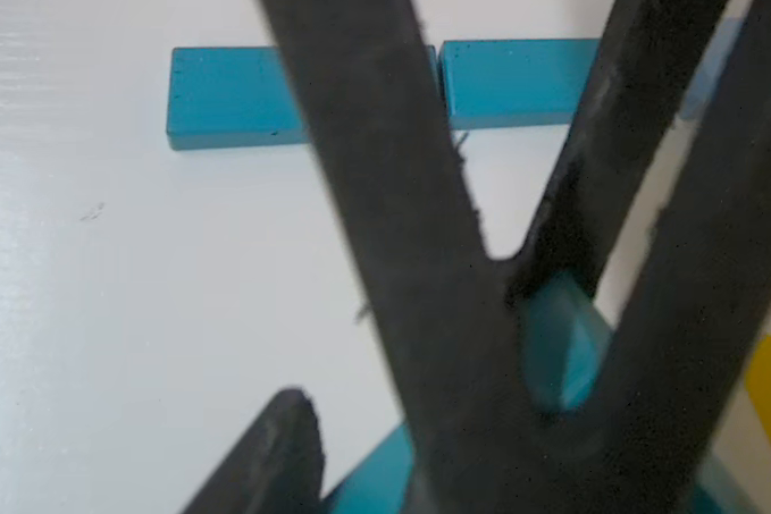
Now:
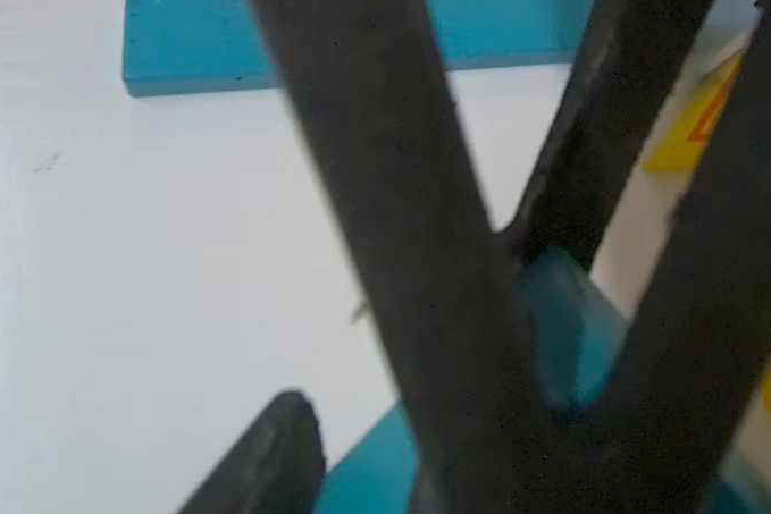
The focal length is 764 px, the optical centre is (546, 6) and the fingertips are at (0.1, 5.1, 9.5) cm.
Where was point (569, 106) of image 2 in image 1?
[574, 138]
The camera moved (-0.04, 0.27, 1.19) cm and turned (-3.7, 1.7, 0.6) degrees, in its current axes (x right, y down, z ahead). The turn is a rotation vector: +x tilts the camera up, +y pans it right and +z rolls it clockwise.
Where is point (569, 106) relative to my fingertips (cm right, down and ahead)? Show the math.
In image 1: (574, 138)
Lens distortion: small, but non-square pixels can throw off triangulation
Estimated depth ≈ 10.2 cm
Right of the camera = (x - centre x) · depth / focal length = (569 - 546) · 10.2 / 764 = 0.3 cm
Down from the camera = (y - centre y) · depth / focal length = (106 - 6) · 10.2 / 764 = 1.3 cm
Offset = (right, down, depth) - fingertips = (0.3, 1.3, 10.2) - (0.1, 5.1, 9.5) = (0.2, -3.8, 0.7) cm
Between the fingers? no
